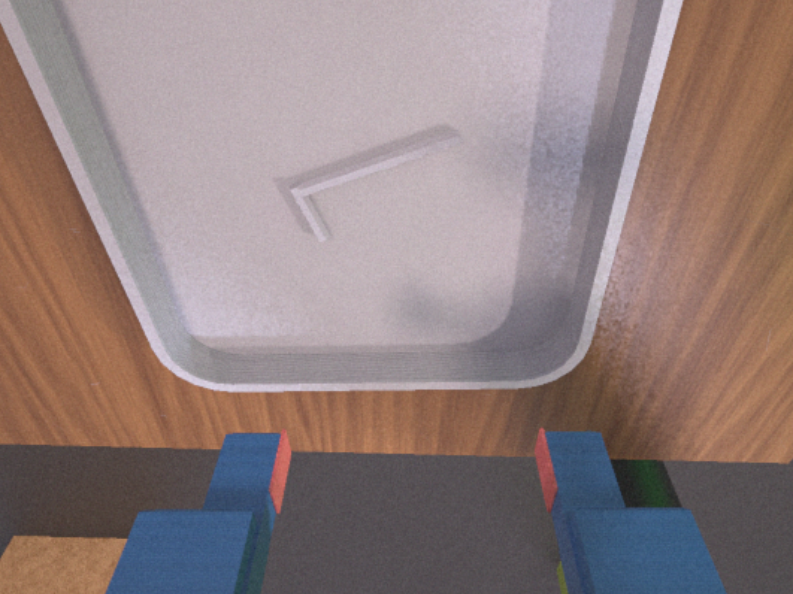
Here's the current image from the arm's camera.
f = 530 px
Is the tray seen at (330,79) to the gripper's left or to its right?
left
Is the robot's tool lined up with the hex key seen at (360,172), allowing 10 mm of error?
no
How far do I need to slide sideways to line up with the spot at (556,181)?
right by 72 mm
Please report the left/right offset of the spot at (639,308) from the gripper.
right by 138 mm
Along the approach vector, what's the offset from the TCP to the hex key seen at (360,172)?
151 mm
